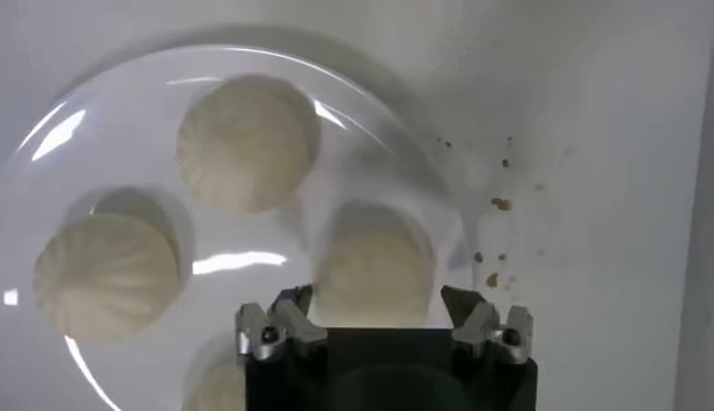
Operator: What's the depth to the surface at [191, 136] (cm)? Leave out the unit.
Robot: 21.9
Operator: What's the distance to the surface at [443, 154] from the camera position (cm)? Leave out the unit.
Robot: 25.8
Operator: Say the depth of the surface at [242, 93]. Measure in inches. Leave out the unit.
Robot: 8.9
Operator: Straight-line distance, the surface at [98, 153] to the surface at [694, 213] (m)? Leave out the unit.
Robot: 0.415
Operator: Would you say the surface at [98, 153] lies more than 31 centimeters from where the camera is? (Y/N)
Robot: N.
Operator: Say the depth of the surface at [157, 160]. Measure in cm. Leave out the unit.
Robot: 23.9
